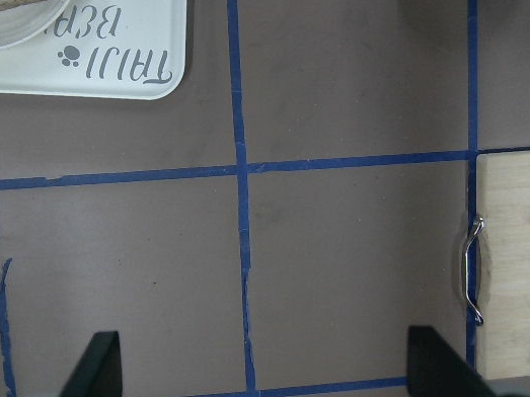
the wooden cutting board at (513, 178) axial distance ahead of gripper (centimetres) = 31
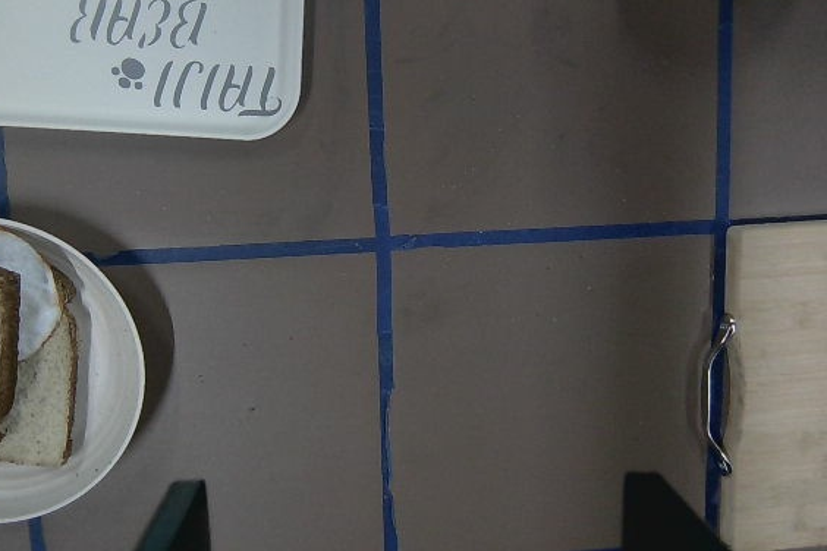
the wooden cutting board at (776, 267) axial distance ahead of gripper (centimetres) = 31
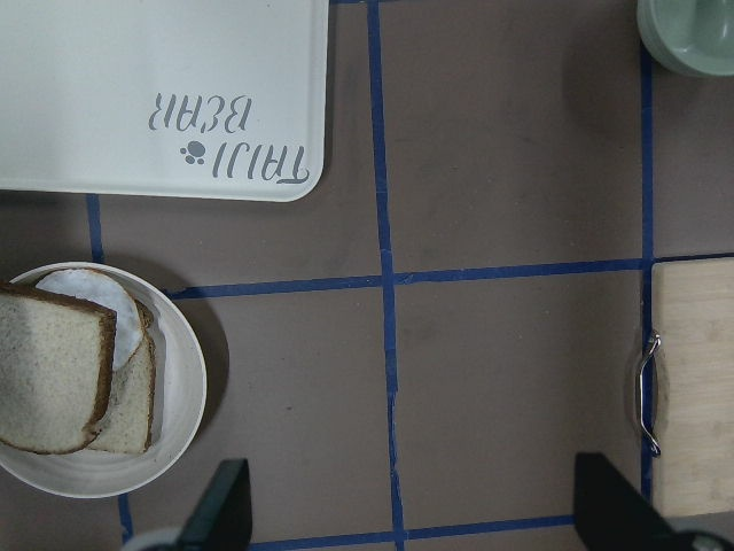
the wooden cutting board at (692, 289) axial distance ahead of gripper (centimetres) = 31
